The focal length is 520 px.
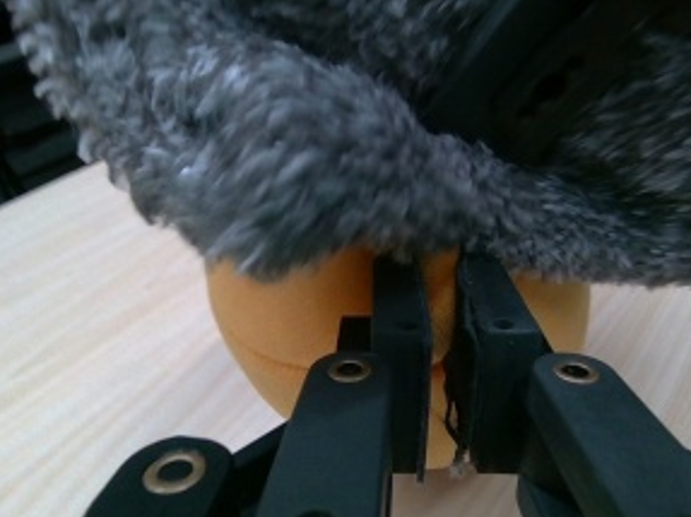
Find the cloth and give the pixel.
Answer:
(299, 131)

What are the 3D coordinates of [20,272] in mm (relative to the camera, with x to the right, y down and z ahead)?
(-190, 9, 322)

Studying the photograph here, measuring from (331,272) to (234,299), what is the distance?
2.9cm

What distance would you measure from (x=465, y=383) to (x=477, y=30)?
0.06m

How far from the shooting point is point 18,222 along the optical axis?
1.214 ft

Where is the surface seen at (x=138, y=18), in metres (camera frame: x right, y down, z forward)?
(-0.030, -0.036, 0.080)

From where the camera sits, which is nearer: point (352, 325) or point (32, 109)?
point (352, 325)

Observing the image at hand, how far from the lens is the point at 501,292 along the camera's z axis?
0.284ft

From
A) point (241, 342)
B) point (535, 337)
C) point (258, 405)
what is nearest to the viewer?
point (535, 337)

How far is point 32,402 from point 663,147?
26.1cm

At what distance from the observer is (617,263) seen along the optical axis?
0.10m

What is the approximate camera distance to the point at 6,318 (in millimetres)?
290

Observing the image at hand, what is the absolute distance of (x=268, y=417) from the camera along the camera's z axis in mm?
217

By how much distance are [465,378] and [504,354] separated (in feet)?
0.04

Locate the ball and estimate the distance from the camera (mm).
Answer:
(287, 321), 108 mm

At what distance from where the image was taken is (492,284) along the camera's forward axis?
89 millimetres

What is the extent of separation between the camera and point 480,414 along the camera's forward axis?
79 mm

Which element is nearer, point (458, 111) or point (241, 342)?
point (458, 111)

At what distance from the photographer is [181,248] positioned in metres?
0.32
